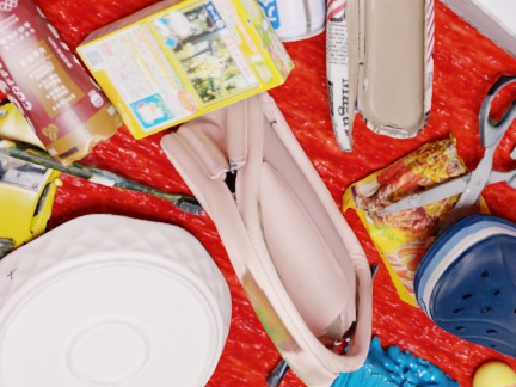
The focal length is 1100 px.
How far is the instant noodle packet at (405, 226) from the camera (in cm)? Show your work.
Edge pixels: (343, 192), (417, 305)
Real size ≈ 11.1 cm
Size in the image = √((417 - 343)² + (305 - 192)²) = 135 px
Distance from the camera = focal length × real size / size in the image = 1100 × 11.1 / 135 = 90.4 cm
